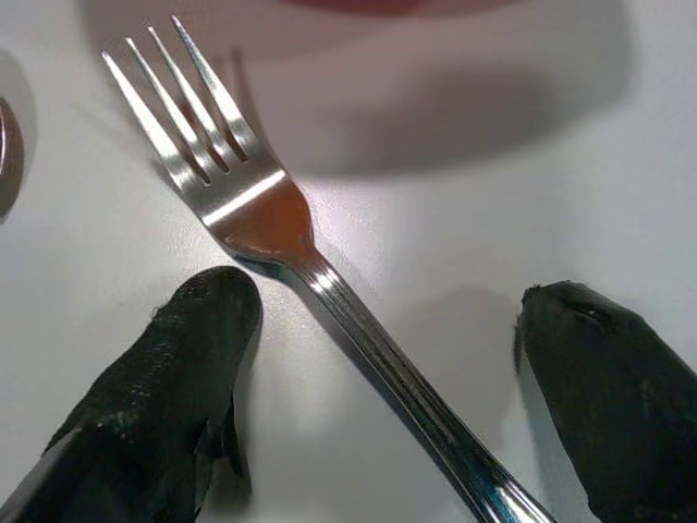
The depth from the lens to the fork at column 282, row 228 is 10 centimetres.
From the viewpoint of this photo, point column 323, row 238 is 11 centimetres away.
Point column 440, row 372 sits 10 centimetres from the camera.
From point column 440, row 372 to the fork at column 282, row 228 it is 5 centimetres.
